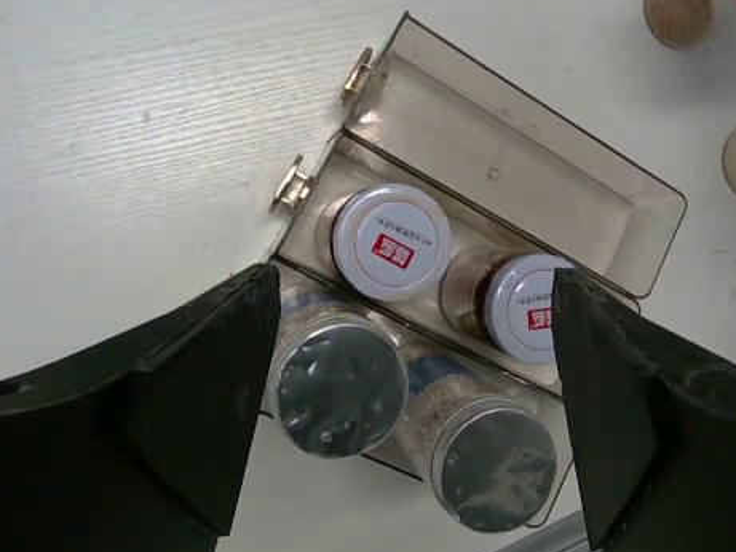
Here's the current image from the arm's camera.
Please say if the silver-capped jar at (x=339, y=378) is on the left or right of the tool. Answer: Left.
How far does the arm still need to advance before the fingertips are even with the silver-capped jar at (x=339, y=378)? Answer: 28 mm.
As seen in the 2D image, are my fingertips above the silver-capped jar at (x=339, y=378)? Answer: Yes.
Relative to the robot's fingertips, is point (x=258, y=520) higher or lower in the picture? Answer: Lower.
